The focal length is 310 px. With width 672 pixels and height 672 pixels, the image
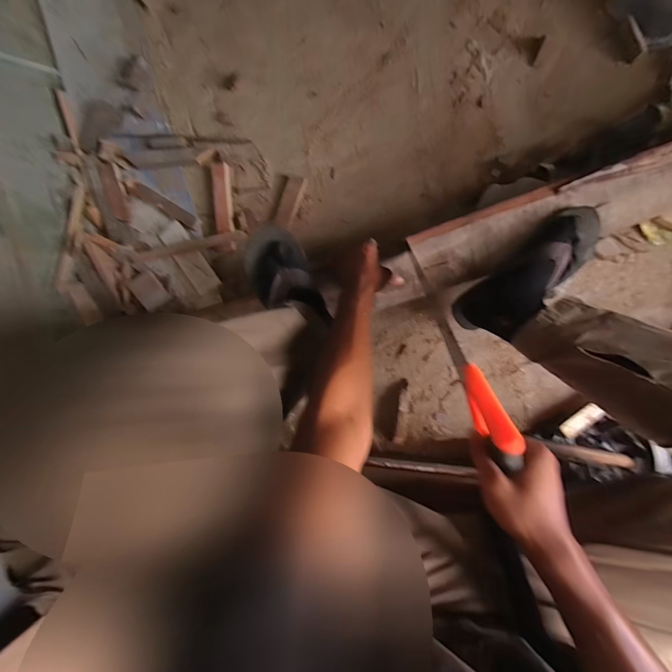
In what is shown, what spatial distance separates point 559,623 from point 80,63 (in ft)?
4.33

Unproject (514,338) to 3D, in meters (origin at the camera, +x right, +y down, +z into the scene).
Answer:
(0.291, 0.004, 0.513)

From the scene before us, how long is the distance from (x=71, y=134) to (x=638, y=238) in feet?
4.19

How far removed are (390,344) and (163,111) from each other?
2.490 ft

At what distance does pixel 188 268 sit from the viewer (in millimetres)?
732

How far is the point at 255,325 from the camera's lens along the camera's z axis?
1.219 ft

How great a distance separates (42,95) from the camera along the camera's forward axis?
745 millimetres

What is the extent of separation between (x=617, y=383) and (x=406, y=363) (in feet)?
1.16

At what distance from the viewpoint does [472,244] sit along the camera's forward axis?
565mm

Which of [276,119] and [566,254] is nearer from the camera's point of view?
[566,254]

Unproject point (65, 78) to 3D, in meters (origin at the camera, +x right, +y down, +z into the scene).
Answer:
(-0.661, -0.628, 0.768)

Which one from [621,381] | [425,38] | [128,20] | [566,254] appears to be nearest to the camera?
[621,381]

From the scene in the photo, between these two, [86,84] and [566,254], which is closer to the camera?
[566,254]

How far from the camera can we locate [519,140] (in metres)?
0.64

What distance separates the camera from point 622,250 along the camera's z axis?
0.63 metres

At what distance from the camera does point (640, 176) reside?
0.51 m

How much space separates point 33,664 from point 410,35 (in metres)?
1.39

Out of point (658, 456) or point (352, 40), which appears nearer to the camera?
point (658, 456)

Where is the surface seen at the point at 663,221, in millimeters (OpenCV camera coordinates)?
(643, -225, 617)

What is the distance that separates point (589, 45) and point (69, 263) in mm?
1170

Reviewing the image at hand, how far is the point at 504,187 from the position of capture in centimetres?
60.4

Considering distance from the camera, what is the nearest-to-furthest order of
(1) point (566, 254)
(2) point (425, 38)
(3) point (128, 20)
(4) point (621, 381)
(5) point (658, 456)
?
(4) point (621, 381), (1) point (566, 254), (5) point (658, 456), (2) point (425, 38), (3) point (128, 20)

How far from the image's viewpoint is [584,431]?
62.2 cm
